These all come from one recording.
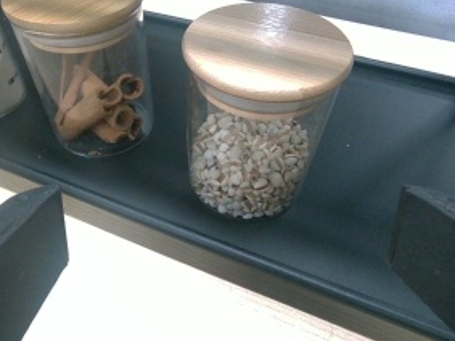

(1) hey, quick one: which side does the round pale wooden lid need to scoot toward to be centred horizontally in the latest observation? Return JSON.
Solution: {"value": "right"}
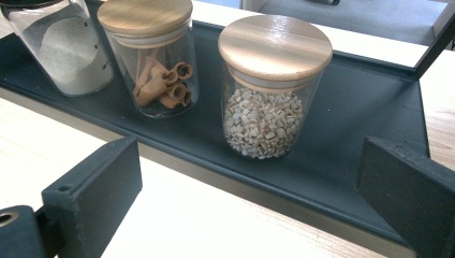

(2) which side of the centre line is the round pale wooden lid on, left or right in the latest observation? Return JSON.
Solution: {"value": "left"}
